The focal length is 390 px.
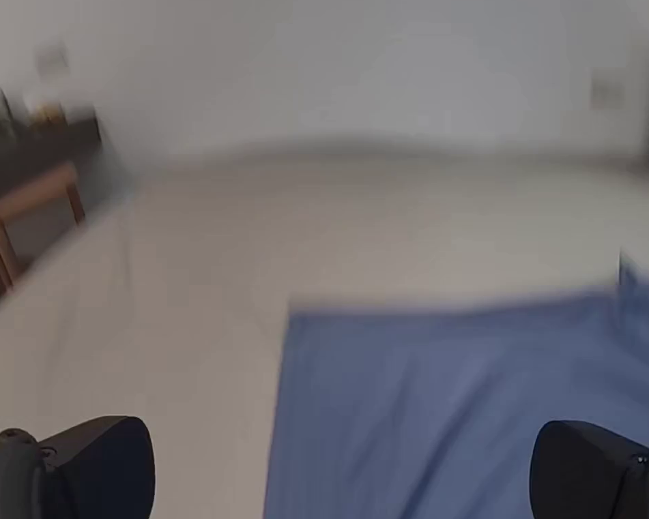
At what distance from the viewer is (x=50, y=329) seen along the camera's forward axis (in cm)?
54.7

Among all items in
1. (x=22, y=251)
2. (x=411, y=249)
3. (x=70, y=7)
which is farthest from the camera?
(x=22, y=251)

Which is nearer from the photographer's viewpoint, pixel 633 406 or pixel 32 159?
pixel 633 406

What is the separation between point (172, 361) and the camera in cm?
49.6

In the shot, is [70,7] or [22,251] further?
[22,251]

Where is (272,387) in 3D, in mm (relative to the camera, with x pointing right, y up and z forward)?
(-64, -156, 458)

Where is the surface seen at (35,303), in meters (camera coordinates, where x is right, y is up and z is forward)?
(-0.559, -0.089, 0.616)

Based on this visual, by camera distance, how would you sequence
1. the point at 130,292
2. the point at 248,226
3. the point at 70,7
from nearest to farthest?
the point at 130,292 → the point at 248,226 → the point at 70,7

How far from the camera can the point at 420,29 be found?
44.30 inches

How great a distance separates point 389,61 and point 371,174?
0.419 metres

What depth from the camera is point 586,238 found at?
75.4 cm

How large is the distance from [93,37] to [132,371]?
53.03 inches

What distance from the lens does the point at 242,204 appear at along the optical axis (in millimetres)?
996

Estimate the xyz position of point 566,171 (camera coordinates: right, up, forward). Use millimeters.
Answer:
(871, 313, 1201)

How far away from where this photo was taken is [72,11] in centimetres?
109.0

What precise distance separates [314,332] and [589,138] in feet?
4.612

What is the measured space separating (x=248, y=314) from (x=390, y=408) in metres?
0.268

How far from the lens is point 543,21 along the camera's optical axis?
1062mm

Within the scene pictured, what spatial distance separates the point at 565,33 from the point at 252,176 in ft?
4.082

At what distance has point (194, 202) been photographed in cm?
102.0

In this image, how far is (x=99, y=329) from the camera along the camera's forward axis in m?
0.554

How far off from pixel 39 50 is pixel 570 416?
6.393 feet

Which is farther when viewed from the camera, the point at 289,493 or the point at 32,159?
the point at 32,159
